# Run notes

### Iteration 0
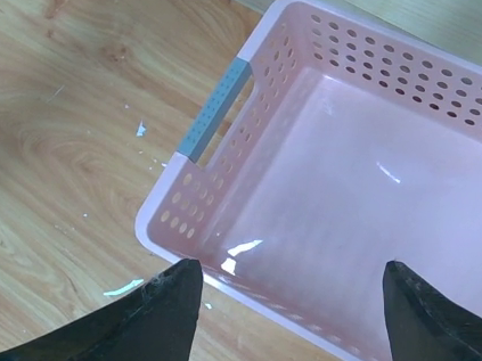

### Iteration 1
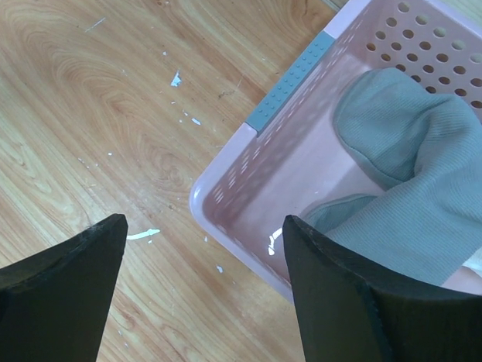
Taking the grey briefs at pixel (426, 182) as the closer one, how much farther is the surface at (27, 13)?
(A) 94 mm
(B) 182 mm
A
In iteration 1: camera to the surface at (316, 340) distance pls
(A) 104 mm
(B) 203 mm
A
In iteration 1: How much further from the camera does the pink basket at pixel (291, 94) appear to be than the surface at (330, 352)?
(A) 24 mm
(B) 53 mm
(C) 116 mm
C
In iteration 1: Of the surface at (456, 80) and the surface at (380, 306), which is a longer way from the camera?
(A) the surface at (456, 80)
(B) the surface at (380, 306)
A
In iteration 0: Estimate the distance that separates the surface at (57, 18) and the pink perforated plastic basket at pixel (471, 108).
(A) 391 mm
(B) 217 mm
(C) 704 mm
A
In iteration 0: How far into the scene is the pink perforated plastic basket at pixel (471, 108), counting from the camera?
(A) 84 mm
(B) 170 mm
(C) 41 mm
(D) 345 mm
D
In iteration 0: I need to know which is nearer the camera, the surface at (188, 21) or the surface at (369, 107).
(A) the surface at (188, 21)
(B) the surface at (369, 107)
B
